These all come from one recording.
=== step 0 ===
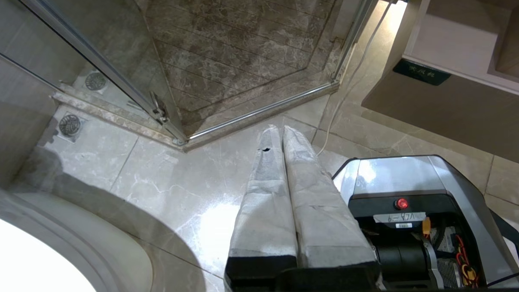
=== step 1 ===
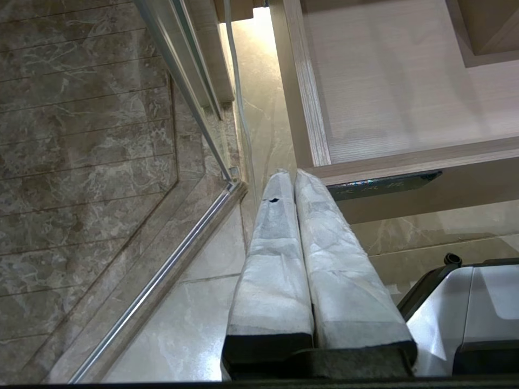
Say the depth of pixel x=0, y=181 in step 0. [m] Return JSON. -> {"estimate_m": 0.899}
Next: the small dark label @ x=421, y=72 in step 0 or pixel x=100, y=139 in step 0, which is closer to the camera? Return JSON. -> {"estimate": "small dark label @ x=421, y=72 in step 0"}
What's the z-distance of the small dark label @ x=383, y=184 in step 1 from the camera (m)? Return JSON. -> {"estimate_m": 0.248}
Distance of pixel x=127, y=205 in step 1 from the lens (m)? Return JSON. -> {"estimate_m": 0.691}
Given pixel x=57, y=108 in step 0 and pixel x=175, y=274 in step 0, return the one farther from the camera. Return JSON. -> {"estimate": "pixel x=57, y=108 in step 0"}
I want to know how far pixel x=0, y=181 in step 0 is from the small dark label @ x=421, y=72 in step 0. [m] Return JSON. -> {"estimate_m": 1.229}
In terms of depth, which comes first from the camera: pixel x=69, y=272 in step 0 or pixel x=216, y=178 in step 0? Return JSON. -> {"estimate": "pixel x=69, y=272 in step 0"}
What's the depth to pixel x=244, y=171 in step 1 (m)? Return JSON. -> {"estimate_m": 0.698}
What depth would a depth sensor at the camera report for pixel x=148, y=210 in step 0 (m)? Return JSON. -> {"estimate_m": 0.897}
